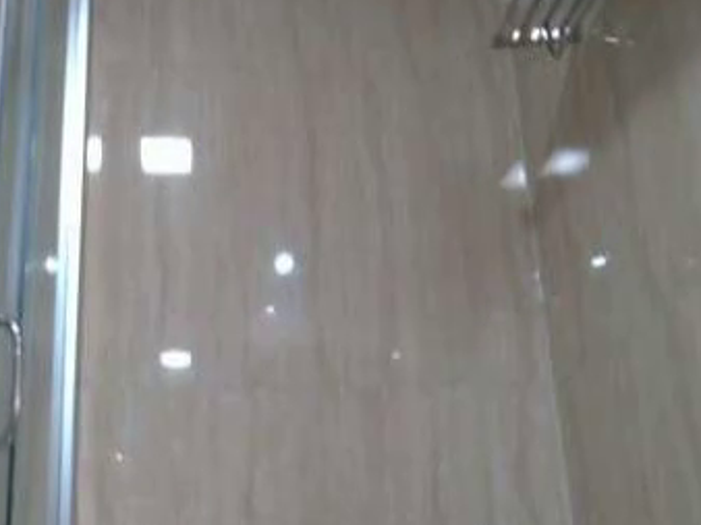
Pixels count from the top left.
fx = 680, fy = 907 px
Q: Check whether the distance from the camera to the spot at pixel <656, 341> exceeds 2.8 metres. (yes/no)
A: No
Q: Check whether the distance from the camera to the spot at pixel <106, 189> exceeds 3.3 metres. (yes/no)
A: No
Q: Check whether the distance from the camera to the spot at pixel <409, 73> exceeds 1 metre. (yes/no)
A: Yes
